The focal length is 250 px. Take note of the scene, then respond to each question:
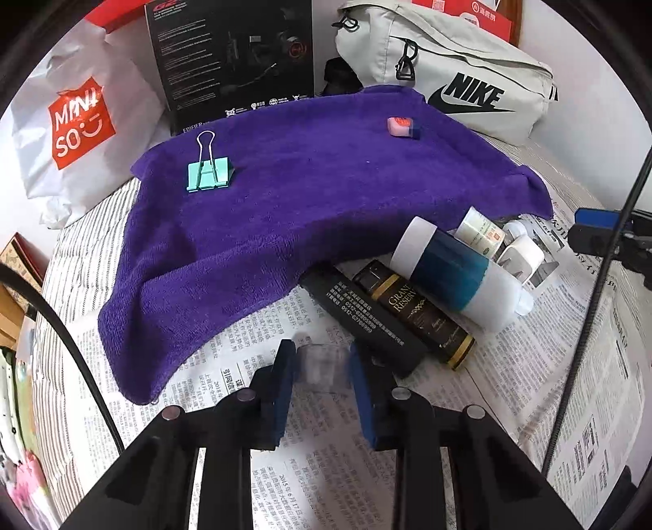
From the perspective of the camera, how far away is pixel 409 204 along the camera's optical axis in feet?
0.433

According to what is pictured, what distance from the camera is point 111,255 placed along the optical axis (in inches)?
6.73

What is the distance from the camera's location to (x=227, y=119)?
0.216m

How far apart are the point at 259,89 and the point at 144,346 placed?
340 millimetres

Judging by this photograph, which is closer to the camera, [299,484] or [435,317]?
[299,484]

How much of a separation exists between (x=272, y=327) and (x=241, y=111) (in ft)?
1.036

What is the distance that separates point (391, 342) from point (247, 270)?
80 millimetres

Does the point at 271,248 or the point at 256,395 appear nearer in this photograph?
the point at 256,395

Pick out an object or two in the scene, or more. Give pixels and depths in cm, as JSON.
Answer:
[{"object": "green binder clip", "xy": [209, 173], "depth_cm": 19.0}, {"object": "blue-and-white bottle", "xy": [457, 277], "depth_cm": 11.5}, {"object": "newspaper", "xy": [326, 481], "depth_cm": 9.0}, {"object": "eraser", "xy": [401, 127], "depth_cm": 22.6}, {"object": "purple towel", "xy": [305, 196], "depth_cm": 18.3}, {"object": "black tube", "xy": [363, 322], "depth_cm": 12.4}]

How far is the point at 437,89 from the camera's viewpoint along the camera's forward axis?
0.235m

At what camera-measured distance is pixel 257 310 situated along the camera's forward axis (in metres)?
0.140

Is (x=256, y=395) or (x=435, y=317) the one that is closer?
(x=256, y=395)

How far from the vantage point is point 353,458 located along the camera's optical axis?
0.317 feet

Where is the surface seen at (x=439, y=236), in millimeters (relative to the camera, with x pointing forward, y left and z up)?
(121, -63, 25)

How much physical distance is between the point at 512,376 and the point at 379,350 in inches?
3.48

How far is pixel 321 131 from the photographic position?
0.244 metres

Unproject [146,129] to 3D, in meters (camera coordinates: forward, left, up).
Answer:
(0.212, 0.221, 0.195)

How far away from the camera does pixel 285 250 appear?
12.3 cm
